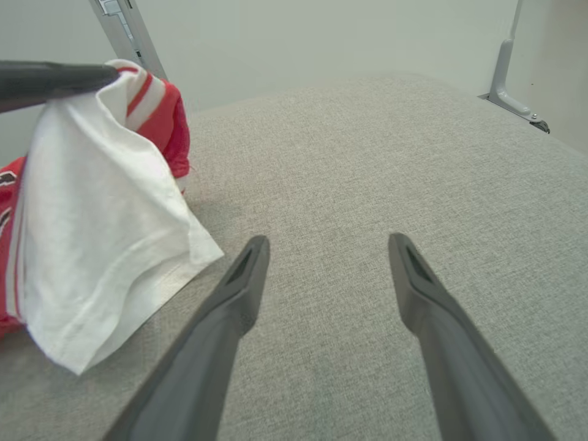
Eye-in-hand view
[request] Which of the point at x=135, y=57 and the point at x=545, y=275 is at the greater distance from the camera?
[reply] The point at x=135, y=57
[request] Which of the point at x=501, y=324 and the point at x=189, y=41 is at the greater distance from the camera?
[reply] The point at x=189, y=41
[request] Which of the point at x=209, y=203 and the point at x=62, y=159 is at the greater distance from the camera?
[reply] The point at x=209, y=203
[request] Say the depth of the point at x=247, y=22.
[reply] Around 60.7 cm
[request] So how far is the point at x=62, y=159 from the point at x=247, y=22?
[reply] Around 60.4 cm
